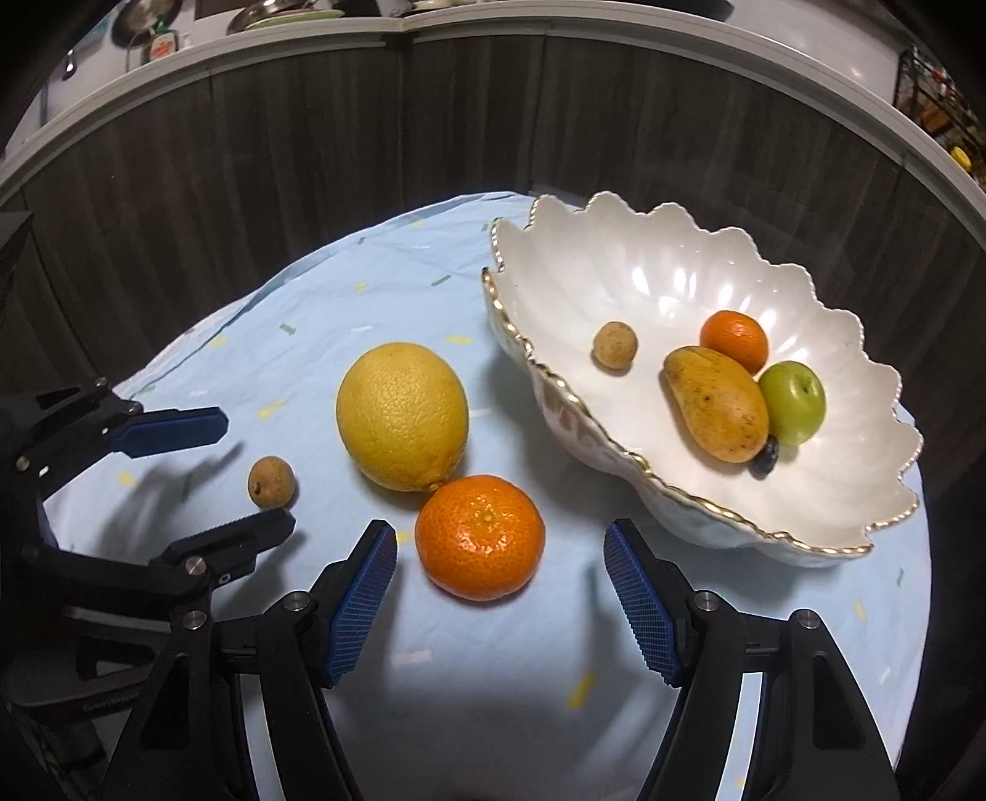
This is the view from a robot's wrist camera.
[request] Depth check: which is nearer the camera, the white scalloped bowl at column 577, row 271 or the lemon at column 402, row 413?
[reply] lemon
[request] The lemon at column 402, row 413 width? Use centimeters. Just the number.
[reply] 5.1
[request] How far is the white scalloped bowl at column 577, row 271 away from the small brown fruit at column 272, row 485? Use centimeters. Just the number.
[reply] 22.4
